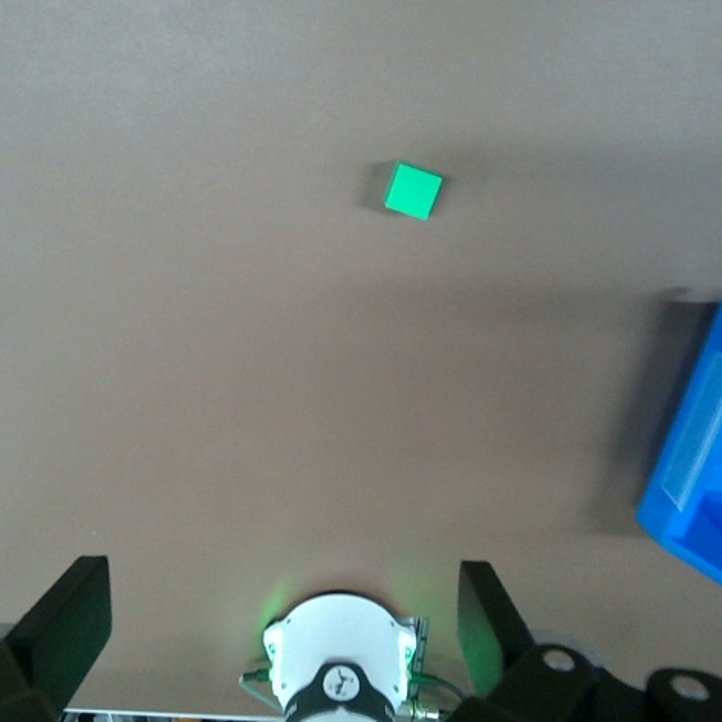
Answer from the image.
The in-plane displacement between the gripper axis and the green cube located at (412, 191) amounts to 80 mm to the right and 179 mm up.
Along the gripper's pointing direction, the green cube located at (412, 191) lies ahead of the fingertips by 322 mm.
